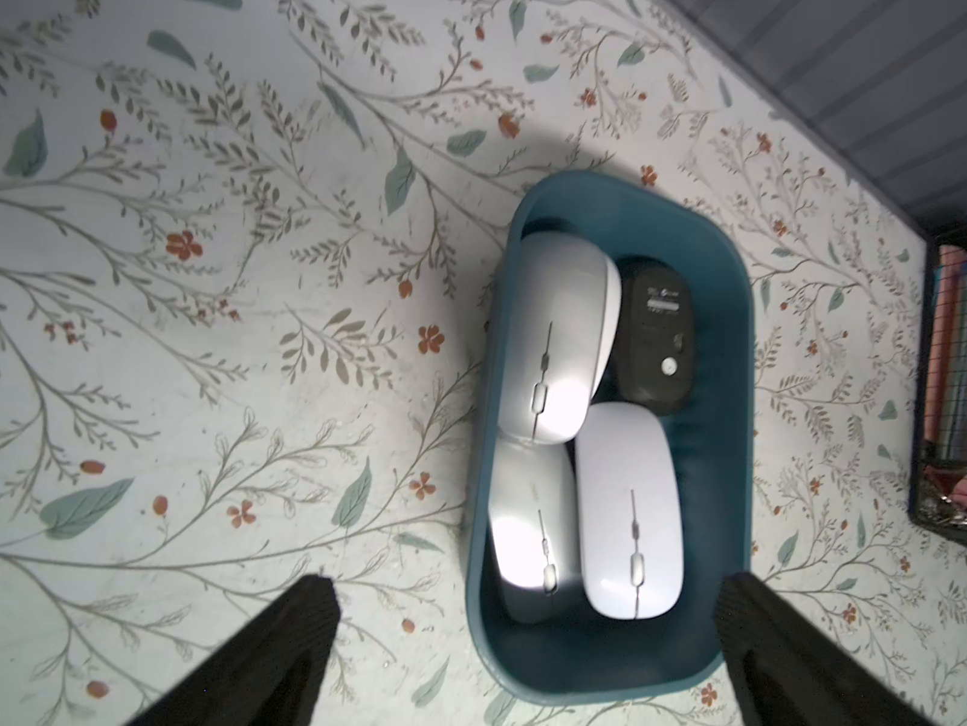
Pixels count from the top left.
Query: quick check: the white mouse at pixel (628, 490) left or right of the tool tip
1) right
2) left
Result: 1
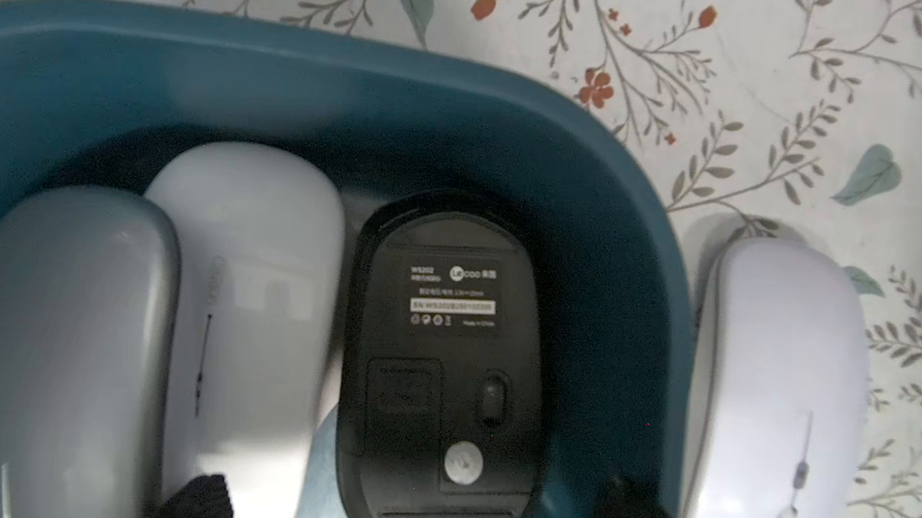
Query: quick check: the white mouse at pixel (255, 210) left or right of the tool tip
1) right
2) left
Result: 2
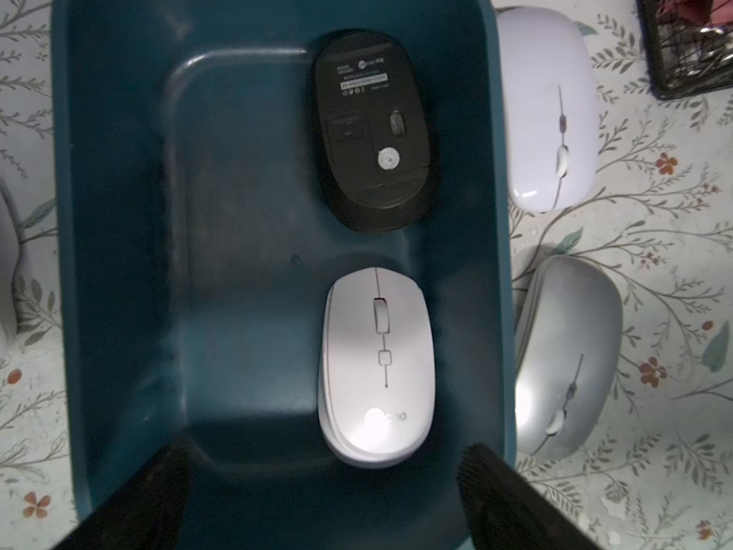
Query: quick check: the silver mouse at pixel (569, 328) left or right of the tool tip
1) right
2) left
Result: 1
